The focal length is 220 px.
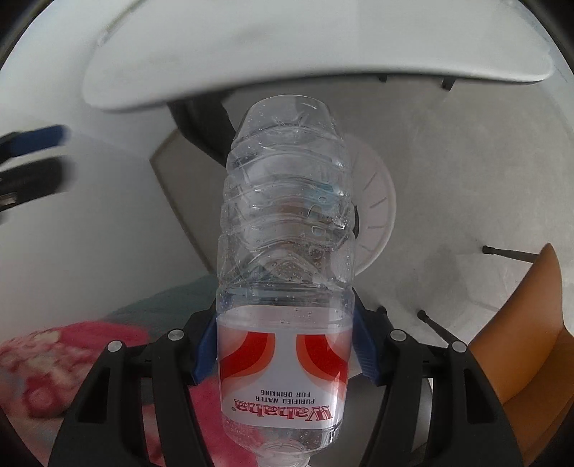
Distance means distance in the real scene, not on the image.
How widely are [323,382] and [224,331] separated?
0.153 ft

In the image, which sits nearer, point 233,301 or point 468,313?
point 233,301

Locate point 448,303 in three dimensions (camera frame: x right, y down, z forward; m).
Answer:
(0.682, 0.281, 0.718)

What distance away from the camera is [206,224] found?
2.933 ft

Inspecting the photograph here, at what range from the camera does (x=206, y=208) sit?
35.26 inches

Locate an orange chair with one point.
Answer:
(531, 323)

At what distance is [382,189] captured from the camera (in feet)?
1.06

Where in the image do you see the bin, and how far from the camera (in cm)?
(377, 201), 35.3 cm

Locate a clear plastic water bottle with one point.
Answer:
(285, 252)

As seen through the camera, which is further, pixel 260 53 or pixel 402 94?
pixel 402 94

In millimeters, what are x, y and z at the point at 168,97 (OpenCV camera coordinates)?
(-93, -109, 129)

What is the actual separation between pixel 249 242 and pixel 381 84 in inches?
41.62

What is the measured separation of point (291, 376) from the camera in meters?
0.07

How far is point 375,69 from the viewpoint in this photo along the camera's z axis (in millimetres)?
96

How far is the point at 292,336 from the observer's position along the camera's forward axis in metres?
0.08

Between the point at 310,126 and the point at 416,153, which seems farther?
the point at 416,153

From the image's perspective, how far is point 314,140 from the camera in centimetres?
10.3

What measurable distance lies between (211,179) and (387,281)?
2.772ft

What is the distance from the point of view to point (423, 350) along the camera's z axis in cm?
6.9

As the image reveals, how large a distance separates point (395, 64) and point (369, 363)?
16.1 cm
